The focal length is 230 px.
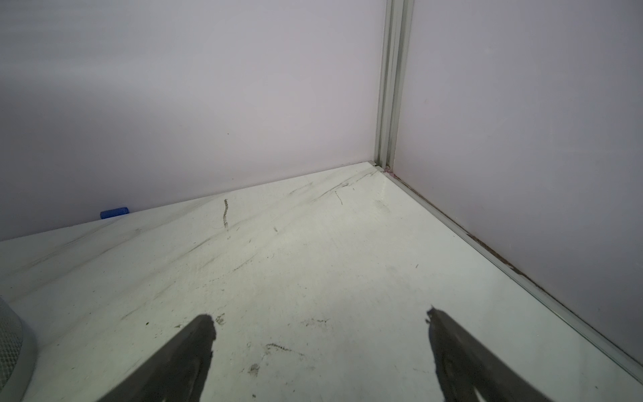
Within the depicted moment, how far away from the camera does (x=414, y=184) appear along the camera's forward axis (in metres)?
0.442

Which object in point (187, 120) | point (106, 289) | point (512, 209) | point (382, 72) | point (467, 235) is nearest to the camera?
point (106, 289)

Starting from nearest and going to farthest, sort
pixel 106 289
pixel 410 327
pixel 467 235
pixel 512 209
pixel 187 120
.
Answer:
1. pixel 410 327
2. pixel 106 289
3. pixel 512 209
4. pixel 467 235
5. pixel 187 120

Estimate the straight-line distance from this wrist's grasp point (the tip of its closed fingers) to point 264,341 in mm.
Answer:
126

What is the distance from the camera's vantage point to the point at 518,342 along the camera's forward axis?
7.17 inches

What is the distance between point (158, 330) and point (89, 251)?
0.178 metres

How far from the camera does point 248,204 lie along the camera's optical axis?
355 mm

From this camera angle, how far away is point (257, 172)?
16.98 inches

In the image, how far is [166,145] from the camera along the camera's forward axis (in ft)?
1.182

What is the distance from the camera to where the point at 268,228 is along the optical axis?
0.308 meters

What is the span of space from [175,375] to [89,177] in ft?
1.361

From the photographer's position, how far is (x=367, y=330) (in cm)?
19.6

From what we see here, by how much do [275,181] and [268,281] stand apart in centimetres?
23.9

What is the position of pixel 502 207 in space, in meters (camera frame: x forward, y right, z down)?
(0.293, 0.240, 0.016)

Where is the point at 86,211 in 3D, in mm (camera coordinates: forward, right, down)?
(364, -374, 26)

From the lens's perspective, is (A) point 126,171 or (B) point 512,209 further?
(A) point 126,171

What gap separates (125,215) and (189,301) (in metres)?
0.222

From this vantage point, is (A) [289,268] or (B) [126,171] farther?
(B) [126,171]

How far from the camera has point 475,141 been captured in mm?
309

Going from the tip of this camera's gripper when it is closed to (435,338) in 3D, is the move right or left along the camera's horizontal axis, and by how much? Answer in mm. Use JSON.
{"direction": "right", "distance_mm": 47}

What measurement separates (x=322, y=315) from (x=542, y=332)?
185 millimetres

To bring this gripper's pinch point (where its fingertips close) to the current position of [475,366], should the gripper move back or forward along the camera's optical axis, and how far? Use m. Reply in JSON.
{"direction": "back", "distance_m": 0.029}

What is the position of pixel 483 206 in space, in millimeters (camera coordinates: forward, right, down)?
(318, 233, 16)

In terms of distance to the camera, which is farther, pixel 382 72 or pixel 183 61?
pixel 382 72

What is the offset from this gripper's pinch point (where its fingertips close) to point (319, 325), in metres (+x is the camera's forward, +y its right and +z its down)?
(0.107, 0.003, 0.059)

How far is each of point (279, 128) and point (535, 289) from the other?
41.4cm

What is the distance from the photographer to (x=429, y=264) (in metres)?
0.249
